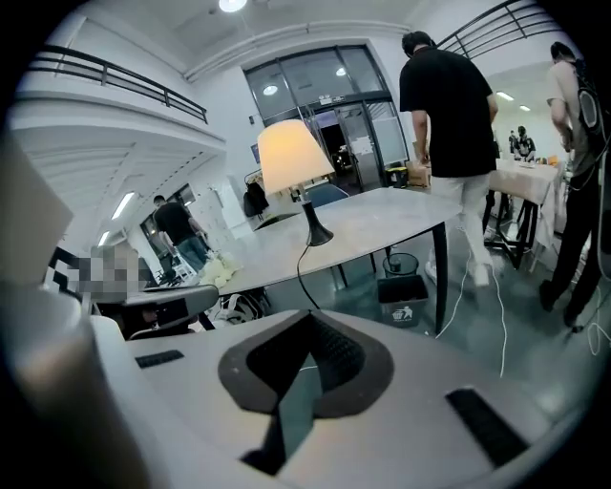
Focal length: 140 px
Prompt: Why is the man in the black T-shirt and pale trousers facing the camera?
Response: He isn't; his back is to the camera.

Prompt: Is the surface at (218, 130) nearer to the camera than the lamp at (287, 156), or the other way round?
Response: lamp at (287, 156)

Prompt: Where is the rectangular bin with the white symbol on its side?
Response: It is on the floor beside the leg of the white table.

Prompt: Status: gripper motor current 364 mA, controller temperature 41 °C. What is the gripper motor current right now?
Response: The gripper motor current is 364 mA.

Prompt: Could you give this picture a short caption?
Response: A fisheye view of a bright workspace with a lit lamp on a white table and people standing around.

